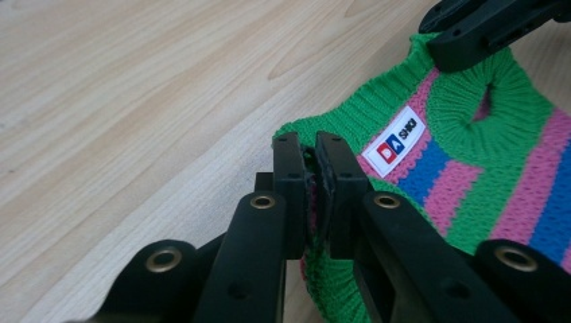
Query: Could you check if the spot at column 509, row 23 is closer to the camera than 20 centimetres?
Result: yes
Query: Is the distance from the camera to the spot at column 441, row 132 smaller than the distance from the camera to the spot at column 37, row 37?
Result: yes
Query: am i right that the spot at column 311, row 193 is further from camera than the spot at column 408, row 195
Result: no
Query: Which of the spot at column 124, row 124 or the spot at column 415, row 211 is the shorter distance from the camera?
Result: the spot at column 415, row 211
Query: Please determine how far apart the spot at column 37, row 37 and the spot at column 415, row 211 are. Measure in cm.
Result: 22.9 centimetres
